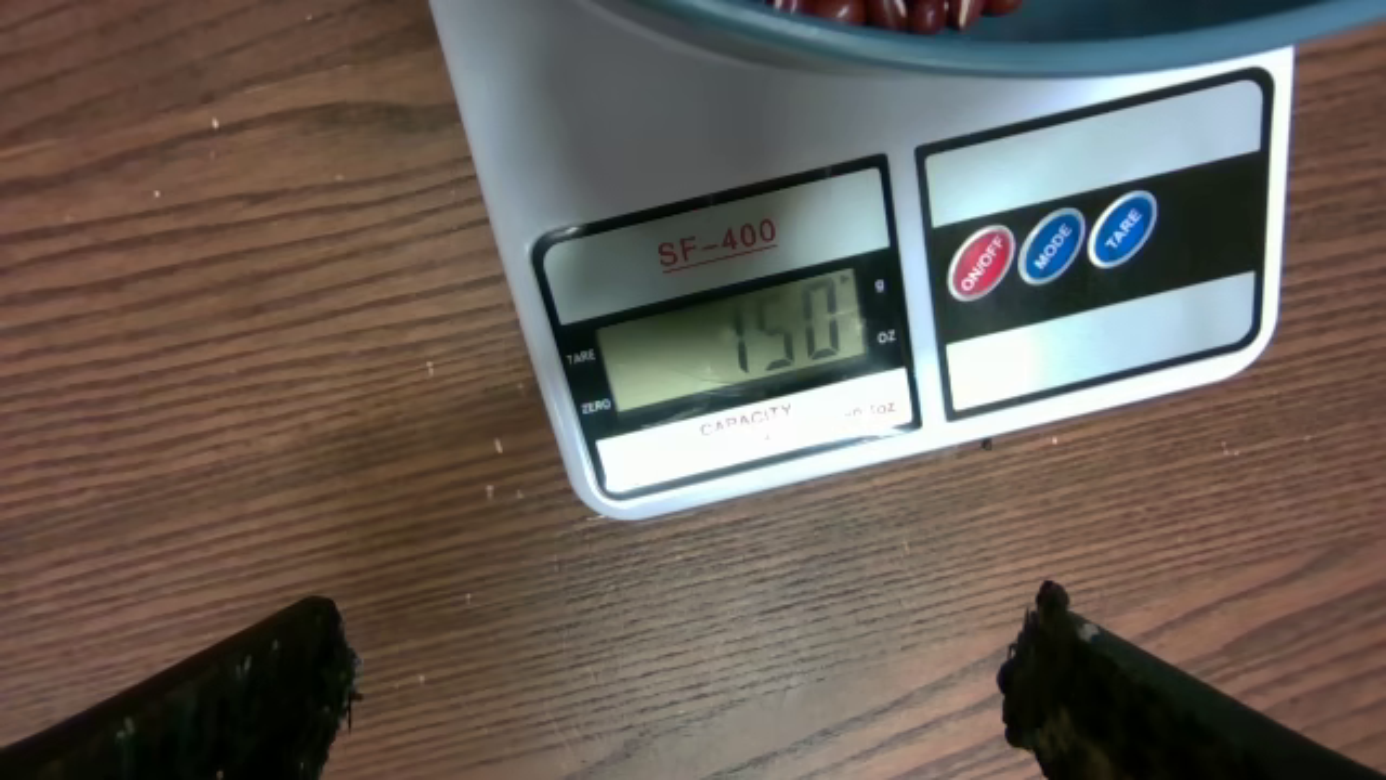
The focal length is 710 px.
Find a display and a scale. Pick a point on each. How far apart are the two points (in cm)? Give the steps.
Display: at (772, 332), depth ≈ 13.9 cm
Scale: at (858, 269), depth ≈ 13.7 cm
Difference across the image ≈ 2.0 cm
Depth difference = 13.9 − 13.7 = 0.2 cm
Straight-line distance = √(difference across the image² + depth difference²) = √(2.0² + 0.2²) = 2.0 cm
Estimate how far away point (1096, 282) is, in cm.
14.1
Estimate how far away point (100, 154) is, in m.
0.144
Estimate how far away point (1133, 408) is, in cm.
16.5
